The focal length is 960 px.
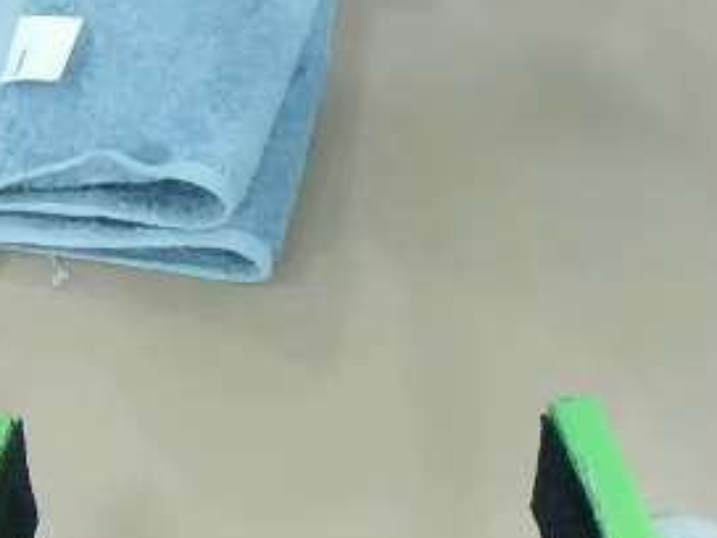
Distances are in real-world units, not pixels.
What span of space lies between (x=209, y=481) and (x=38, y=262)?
10.9 centimetres

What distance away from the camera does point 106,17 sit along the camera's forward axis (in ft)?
1.289

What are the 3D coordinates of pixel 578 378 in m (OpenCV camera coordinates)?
(0.084, 0.043, 0.359)

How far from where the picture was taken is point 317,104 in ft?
1.267

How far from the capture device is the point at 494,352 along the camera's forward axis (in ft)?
1.183

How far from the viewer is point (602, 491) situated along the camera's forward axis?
0.113m

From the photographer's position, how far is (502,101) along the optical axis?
1.313 ft

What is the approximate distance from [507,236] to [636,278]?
56 mm

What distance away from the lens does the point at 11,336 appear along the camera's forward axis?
0.347m

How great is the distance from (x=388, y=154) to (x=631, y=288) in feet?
0.369

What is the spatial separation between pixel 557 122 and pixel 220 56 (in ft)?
0.476

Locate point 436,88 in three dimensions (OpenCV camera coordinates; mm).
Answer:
(34, -76, 400)

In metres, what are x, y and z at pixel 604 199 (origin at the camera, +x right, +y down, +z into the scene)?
(0.102, -0.028, 0.387)

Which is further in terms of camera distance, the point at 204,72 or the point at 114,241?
the point at 204,72

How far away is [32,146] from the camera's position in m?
0.373

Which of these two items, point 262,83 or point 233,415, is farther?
point 262,83

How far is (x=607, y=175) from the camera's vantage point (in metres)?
0.391

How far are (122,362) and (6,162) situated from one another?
0.320 feet

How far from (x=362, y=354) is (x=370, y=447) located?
0.035 m

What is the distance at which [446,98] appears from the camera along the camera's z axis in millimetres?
398
